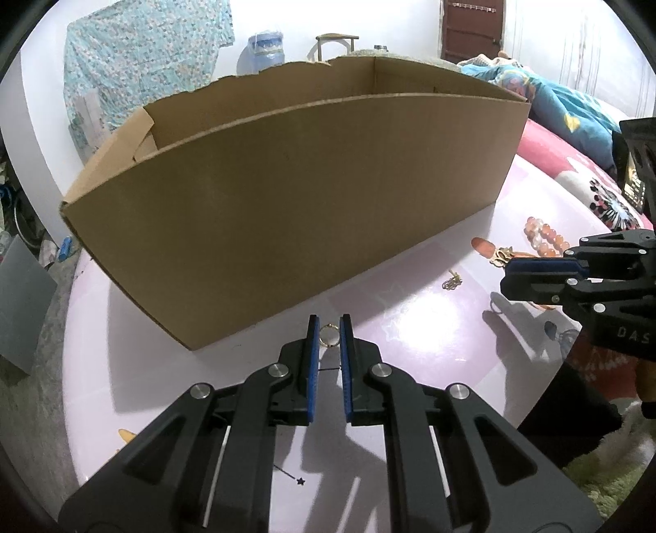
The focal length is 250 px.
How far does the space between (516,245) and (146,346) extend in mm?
296

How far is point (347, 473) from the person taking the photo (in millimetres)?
86

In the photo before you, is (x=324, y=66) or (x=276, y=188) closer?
(x=276, y=188)

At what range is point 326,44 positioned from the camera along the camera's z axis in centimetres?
152.2

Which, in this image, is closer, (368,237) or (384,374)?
(384,374)

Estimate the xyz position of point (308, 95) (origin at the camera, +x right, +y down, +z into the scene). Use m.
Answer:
(-0.026, -0.196, 0.252)

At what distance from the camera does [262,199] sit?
0.08m

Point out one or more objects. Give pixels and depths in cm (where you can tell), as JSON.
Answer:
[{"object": "small gold ring", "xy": [329, 335]}, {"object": "long open cardboard box", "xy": [287, 205], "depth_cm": 9.2}]

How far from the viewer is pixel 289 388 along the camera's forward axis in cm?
7.4

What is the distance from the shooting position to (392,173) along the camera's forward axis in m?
0.11

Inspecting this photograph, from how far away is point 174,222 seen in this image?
0.07 metres

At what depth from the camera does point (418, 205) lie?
0.14 metres

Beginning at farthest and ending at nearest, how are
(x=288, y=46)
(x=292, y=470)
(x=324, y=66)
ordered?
(x=288, y=46) > (x=324, y=66) > (x=292, y=470)

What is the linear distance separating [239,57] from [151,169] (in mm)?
2030

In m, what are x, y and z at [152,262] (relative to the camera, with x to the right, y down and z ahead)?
(-0.065, 0.001, 0.075)

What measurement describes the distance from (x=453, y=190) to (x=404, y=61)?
19.9 centimetres

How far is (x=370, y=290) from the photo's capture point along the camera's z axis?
155 millimetres
